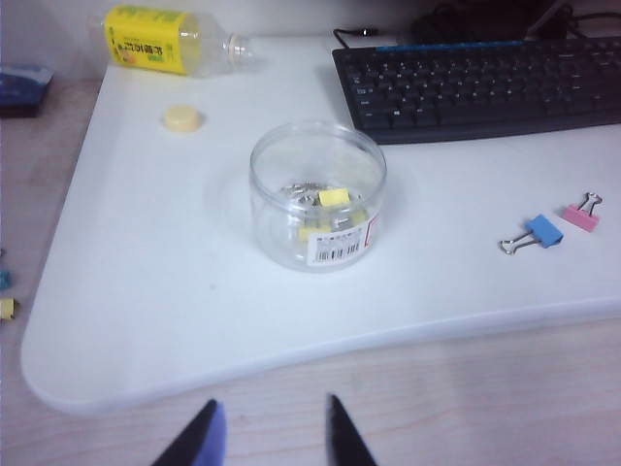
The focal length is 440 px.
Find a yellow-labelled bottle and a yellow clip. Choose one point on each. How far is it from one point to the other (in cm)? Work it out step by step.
Yellow-labelled bottle: pixel (181, 43), depth: about 46.0 cm
Yellow clip: pixel (326, 196), depth: about 36.3 cm
Difference across the image: about 22.4 cm
Depth difference = 46.0 - 36.3 = 9.7 cm
Straight-line distance = sqrt(difference across the image^2 + depth difference^2) = sqrt(22.4^2 + 9.7^2) = 24.4 cm
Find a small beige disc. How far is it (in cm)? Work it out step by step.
Position in the image: (181, 118)
Edge pixels: (164, 118), (199, 118)
Span in the image = 199 - 164 = 35 px
True span: about 3.2 cm
Distance from the camera = focal length * true span / span in the image = 440 * 3.2 / 35 = 40.2 cm
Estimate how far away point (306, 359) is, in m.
0.290
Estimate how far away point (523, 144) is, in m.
0.435
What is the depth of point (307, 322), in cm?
29.7
